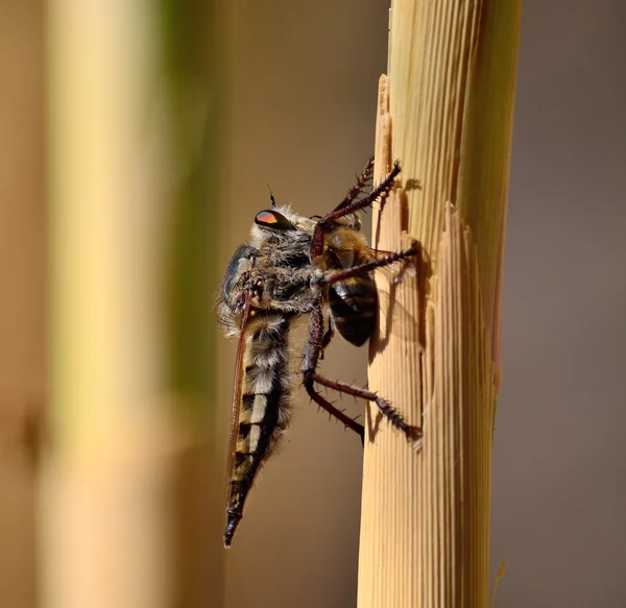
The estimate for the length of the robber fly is 4.3 cm.
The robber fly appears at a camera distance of 10.0 cm.
